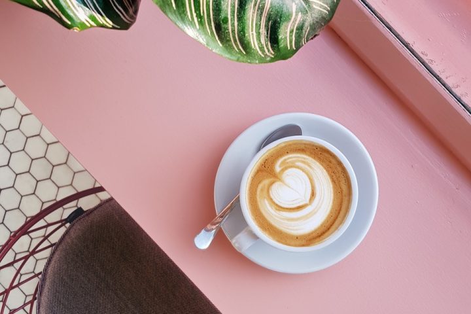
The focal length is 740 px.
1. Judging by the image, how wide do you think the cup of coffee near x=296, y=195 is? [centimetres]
10.0 cm wide.
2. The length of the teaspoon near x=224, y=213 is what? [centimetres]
Estimated 13.9 cm.
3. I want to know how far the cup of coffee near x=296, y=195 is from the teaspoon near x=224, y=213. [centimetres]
Around 6.8 cm.
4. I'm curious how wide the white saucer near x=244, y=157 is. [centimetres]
About 14.6 cm, judging by the image.
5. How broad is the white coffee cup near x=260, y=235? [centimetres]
Just about 9.6 cm.
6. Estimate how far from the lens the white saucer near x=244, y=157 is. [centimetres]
Estimated at 68.0 cm.
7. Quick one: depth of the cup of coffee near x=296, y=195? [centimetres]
Approximately 63.7 cm.
